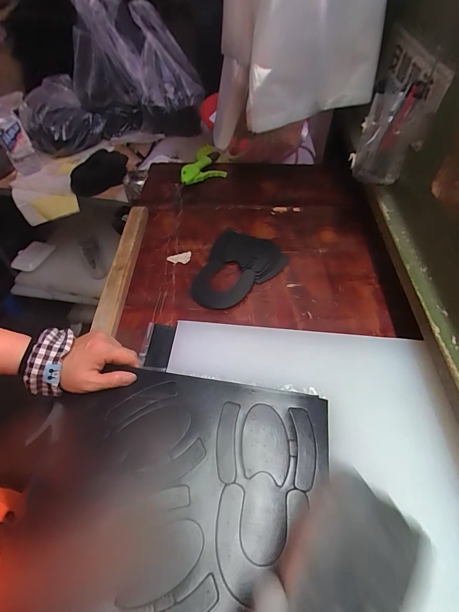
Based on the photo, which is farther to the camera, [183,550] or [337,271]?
[337,271]

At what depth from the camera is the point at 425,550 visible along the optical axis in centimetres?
26.4

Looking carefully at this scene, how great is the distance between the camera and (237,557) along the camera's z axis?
1.039ft

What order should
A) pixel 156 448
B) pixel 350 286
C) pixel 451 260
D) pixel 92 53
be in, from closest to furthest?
pixel 156 448 < pixel 451 260 < pixel 350 286 < pixel 92 53

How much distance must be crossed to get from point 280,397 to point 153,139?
122.5 cm

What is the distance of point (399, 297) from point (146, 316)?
1.551 feet

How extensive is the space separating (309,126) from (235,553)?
3.784 ft

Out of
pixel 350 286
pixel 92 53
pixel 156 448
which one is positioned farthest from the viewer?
pixel 92 53

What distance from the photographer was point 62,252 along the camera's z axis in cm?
134.3

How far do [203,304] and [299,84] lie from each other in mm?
371

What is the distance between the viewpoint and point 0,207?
1.42 metres

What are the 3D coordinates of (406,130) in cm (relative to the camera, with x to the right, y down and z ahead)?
(26.5, -26.2, 49.3)

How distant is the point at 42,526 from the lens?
1.060 ft

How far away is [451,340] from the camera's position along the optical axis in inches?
15.64

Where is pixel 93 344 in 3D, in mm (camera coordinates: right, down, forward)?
(-170, 49, 413)

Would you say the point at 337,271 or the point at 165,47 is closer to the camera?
the point at 337,271

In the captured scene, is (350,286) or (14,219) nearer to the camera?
(350,286)

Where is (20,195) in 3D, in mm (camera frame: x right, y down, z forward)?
(-696, -369, 1099)

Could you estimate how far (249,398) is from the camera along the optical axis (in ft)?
1.35

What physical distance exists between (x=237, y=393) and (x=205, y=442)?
0.231 feet

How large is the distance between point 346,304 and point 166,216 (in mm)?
409

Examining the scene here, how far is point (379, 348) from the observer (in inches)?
17.67

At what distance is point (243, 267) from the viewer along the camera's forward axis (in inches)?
23.39
